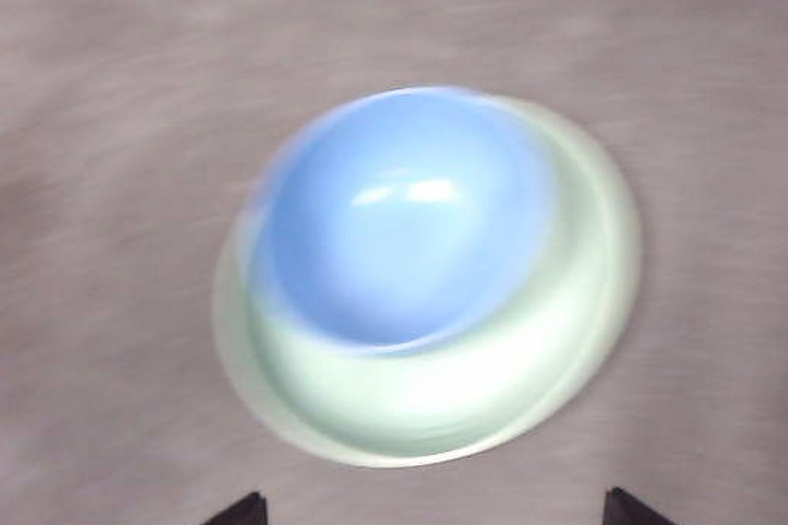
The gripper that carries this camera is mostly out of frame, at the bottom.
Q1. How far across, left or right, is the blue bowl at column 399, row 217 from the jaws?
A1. 2.0 centimeters to the left

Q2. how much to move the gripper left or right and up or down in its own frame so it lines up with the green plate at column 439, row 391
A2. 0.2 centimeters to the right, 6.5 centimeters down

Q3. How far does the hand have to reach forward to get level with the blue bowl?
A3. about 26.8 centimeters

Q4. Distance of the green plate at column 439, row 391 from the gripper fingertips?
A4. about 20.6 centimeters

